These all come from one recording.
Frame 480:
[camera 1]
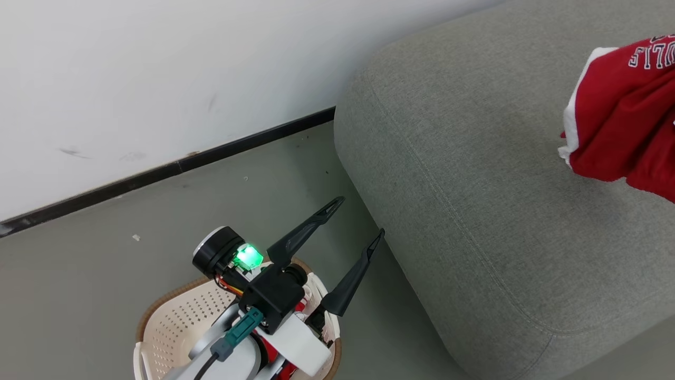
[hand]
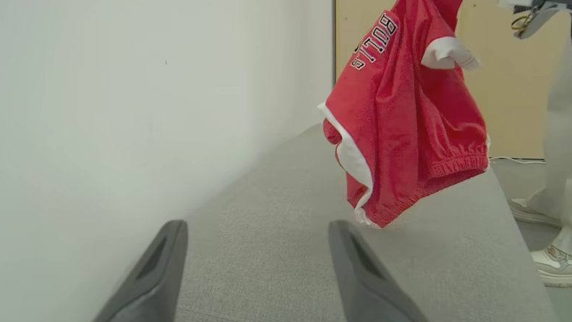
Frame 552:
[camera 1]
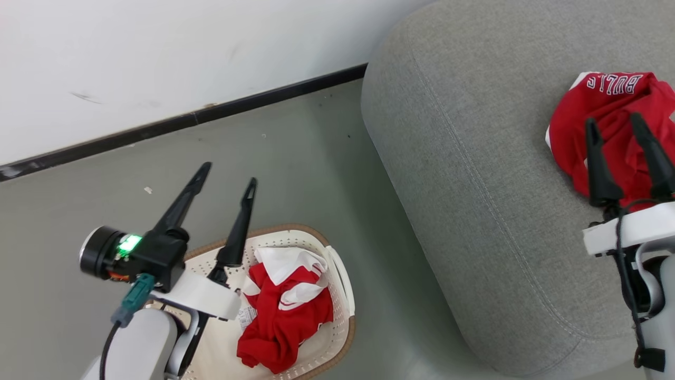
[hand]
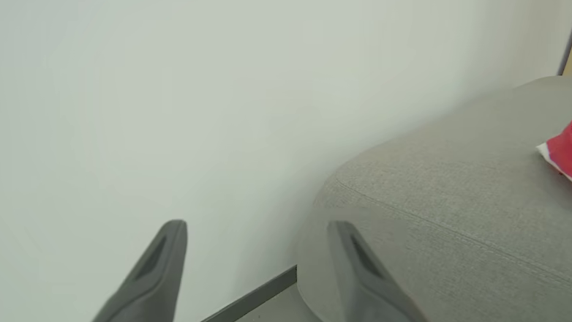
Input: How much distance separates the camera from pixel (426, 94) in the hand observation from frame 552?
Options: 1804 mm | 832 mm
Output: 832 mm
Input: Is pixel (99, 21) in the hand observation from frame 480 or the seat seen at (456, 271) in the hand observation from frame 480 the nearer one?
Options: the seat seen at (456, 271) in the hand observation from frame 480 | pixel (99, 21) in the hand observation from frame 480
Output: the seat seen at (456, 271) in the hand observation from frame 480
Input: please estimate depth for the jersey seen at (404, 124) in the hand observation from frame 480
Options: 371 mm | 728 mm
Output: 371 mm
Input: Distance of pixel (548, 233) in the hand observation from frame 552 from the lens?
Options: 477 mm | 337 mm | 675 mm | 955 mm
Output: 337 mm
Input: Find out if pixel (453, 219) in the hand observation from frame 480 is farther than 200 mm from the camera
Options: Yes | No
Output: Yes
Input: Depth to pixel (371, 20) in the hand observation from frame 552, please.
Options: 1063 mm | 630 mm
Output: 630 mm
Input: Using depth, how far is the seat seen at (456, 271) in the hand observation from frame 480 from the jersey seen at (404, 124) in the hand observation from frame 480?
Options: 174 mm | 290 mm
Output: 174 mm
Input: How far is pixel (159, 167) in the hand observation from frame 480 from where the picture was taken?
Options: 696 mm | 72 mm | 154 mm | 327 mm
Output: 696 mm
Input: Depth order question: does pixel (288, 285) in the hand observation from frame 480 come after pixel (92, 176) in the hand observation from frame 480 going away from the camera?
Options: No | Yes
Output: No
